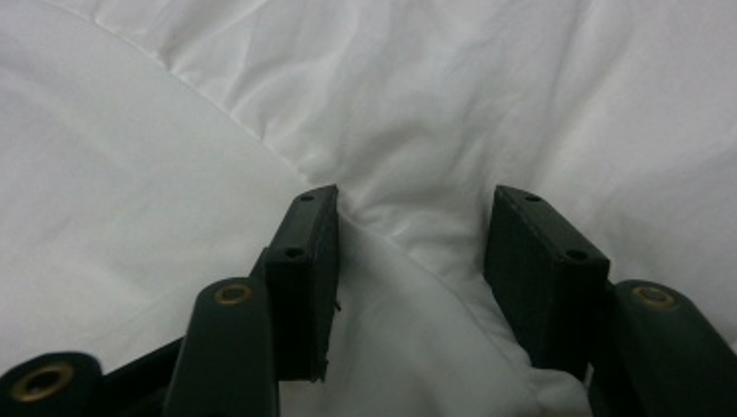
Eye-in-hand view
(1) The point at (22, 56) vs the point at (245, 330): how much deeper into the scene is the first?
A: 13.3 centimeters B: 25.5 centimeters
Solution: A: 13.3 centimeters
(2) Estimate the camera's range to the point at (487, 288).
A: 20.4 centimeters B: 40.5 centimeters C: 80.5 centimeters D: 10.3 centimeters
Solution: D: 10.3 centimeters
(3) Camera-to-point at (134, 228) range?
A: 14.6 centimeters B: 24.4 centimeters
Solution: A: 14.6 centimeters
